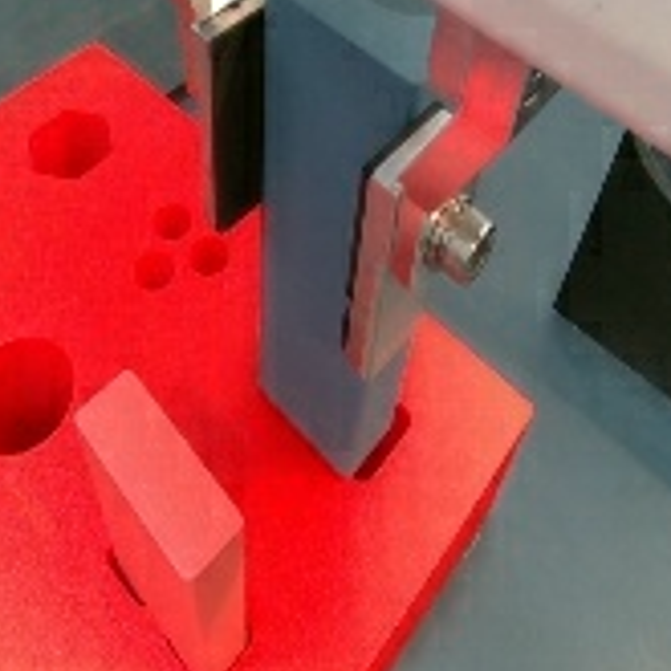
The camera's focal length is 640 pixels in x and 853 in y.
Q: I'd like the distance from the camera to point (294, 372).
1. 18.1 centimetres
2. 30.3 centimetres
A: 1. 18.1 centimetres
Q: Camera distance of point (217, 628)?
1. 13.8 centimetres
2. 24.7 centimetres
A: 1. 13.8 centimetres
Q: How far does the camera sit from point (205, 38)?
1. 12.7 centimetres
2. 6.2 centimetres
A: 1. 12.7 centimetres
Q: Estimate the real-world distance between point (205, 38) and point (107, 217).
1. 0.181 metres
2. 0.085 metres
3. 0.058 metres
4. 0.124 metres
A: 4. 0.124 metres
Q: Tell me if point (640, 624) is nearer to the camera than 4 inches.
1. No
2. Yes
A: 1. No
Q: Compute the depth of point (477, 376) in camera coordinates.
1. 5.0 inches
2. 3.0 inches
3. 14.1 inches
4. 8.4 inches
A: 4. 8.4 inches
